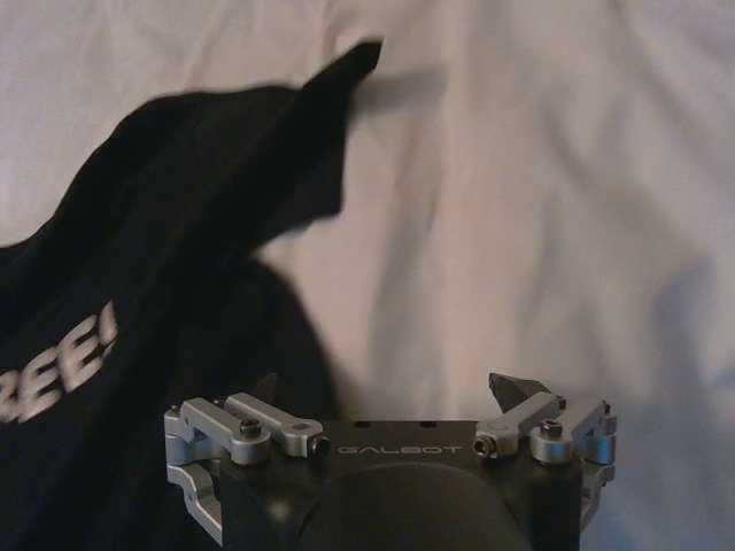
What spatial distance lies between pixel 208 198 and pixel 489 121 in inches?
8.36

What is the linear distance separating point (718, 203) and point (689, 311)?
62mm

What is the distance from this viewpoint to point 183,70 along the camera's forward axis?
0.502 metres

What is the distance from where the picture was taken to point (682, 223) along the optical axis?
0.791 feet

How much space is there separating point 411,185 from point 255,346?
0.155 m

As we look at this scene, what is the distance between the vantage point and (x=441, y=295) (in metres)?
0.278

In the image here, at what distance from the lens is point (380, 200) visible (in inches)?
12.54

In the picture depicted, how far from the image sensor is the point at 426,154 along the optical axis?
31.8 centimetres

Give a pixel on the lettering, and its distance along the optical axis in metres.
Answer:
(57, 373), 0.356 metres

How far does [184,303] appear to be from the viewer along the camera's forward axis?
0.328m

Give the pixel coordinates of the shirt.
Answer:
(149, 287)

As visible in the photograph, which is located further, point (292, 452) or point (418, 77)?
point (418, 77)

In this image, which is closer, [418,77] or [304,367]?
[304,367]

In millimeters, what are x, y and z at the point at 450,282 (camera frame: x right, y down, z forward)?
(55, 2, 278)

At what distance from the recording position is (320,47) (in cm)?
39.8

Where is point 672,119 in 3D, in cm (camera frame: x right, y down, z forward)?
(18.2, -9.4, 26.1)

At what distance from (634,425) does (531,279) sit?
89mm

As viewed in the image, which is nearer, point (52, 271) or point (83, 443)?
point (83, 443)

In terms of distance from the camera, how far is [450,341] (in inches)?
10.44
